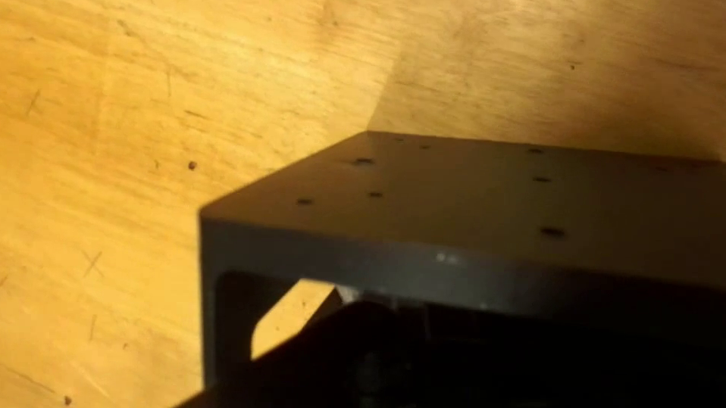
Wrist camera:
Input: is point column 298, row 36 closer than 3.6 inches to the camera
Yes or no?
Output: No
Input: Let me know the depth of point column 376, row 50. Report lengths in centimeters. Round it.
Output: 22 centimeters
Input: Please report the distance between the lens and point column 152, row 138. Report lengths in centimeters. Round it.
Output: 26 centimeters
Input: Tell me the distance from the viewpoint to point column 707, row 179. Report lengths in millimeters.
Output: 168 millimeters
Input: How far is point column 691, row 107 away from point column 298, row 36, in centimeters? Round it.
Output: 15 centimeters
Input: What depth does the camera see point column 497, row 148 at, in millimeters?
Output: 203 millimeters
